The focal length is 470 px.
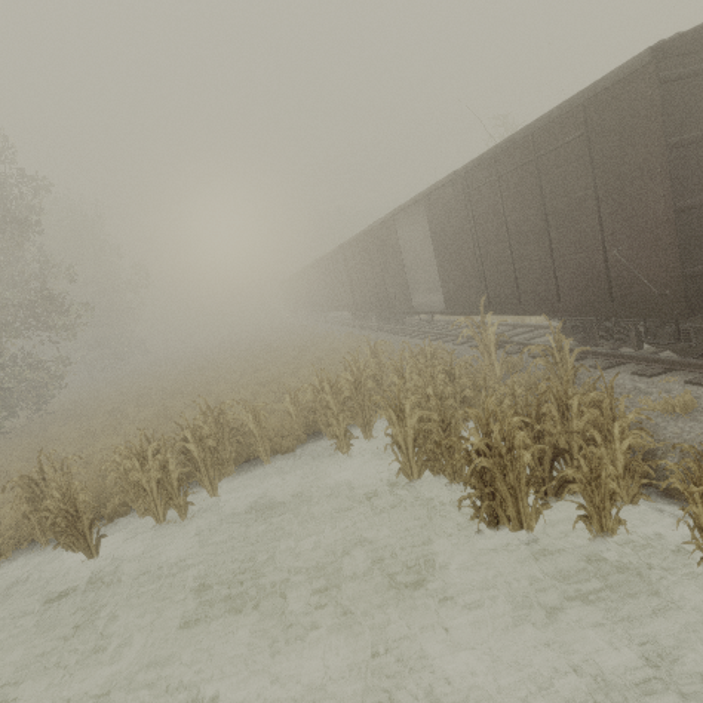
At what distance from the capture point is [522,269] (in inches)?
415

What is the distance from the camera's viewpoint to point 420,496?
812cm

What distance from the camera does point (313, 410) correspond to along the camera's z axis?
11.1 m

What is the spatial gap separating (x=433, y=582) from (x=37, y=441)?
711 inches

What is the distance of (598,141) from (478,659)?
7514mm

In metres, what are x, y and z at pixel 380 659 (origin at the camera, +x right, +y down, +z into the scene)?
(0.29, 3.29, 4.97)

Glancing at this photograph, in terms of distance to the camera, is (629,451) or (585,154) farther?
(585,154)

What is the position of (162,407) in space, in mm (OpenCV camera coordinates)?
(-7641, 2265, 18551)

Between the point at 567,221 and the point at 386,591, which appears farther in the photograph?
the point at 567,221

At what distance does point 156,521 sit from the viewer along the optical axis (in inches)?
340

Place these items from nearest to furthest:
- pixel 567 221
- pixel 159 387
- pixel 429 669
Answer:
pixel 429 669 → pixel 567 221 → pixel 159 387

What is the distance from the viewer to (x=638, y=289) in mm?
7788

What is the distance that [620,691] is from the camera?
411 centimetres

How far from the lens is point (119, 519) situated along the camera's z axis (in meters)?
9.42

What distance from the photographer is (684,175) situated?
6.95 metres

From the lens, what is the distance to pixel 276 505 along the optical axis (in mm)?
8826

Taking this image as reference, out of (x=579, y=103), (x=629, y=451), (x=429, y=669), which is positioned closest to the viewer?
(x=429, y=669)

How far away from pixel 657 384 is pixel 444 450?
367cm

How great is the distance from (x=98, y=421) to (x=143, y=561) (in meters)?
13.2

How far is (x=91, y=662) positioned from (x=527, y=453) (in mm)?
6051

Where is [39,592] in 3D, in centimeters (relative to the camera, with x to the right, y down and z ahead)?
(-523, 404, 748)

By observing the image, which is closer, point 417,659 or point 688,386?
point 417,659
